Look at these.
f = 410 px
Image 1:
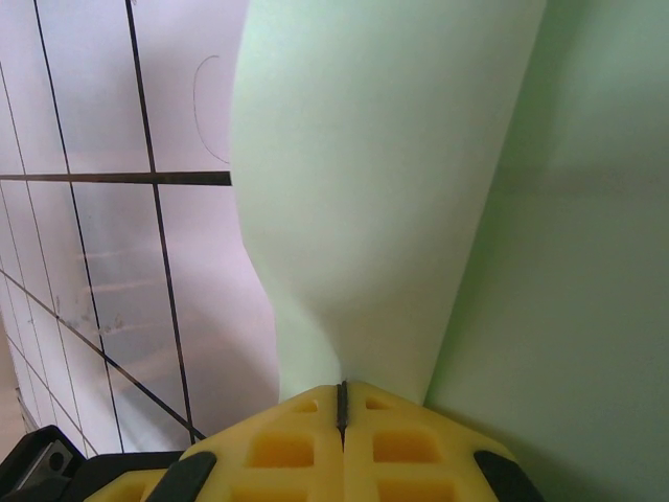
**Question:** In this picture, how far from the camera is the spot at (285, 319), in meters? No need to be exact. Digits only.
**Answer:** 0.10

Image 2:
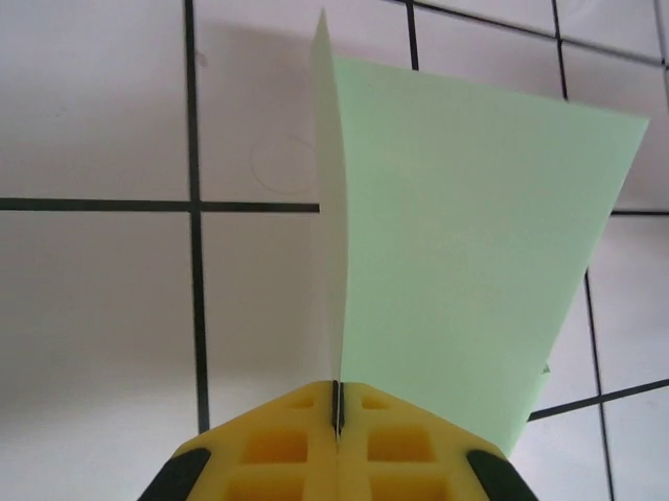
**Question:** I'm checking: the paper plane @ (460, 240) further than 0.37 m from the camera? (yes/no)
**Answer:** no

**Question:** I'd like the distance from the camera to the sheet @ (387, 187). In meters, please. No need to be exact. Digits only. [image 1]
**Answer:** 0.07

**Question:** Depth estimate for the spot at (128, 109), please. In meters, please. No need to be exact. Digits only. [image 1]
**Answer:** 0.15

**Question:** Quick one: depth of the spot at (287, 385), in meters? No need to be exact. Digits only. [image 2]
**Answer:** 0.15

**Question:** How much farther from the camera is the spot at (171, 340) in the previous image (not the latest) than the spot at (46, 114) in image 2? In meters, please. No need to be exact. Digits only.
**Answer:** 0.03

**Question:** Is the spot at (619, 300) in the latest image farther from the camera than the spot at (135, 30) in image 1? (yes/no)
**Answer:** yes

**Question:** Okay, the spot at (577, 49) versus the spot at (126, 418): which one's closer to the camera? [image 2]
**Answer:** spot at (126, 418)

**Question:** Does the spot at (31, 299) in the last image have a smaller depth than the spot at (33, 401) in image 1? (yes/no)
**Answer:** yes

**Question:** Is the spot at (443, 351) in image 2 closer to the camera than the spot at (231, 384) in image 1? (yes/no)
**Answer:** no

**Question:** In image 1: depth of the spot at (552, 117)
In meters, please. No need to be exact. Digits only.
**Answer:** 0.06

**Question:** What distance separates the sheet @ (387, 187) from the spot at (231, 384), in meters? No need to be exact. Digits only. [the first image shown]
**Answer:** 0.09

